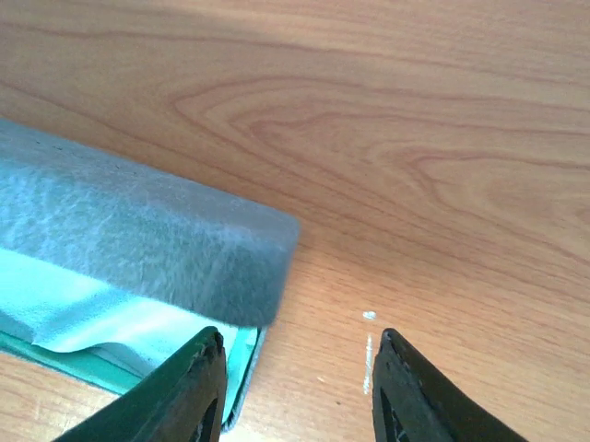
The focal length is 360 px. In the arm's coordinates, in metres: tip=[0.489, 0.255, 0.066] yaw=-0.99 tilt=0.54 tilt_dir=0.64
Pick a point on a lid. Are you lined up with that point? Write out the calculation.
Lid: pixel (138, 238)
Spot straight below the gripper: (305, 308)
Error right in the image ≈ -0.027 m
Error up in the image ≈ 0.028 m
Image right, in the arm's axes = (cos(yaw), sin(yaw)) = (cos(-0.99), sin(-0.99)) = (0.549, -0.836)
Image up, in the arm's axes = (-sin(yaw), cos(yaw)) = (0.836, 0.549)
Move = error right · image right + error up · image up = -0.027 · (0.549, -0.836) + 0.028 · (0.836, 0.549) = (0.009, 0.038) m
Goal = tip + move = (0.489, 0.255) + (0.009, 0.038) = (0.498, 0.293) m
Length of the move = √(0.009² + 0.038²) = 0.039 m
Lined up (within 0.02 m)? 0.039 ≥ 0.02, so no
